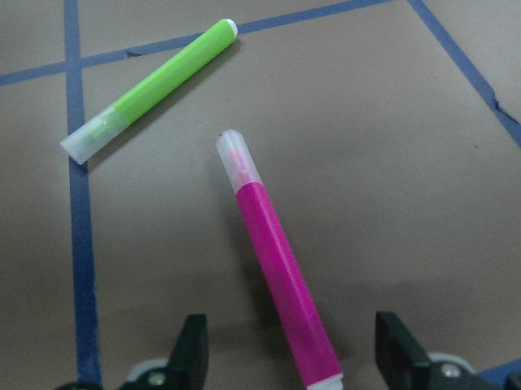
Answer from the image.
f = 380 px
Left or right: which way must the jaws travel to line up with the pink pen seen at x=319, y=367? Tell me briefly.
I'd say right.
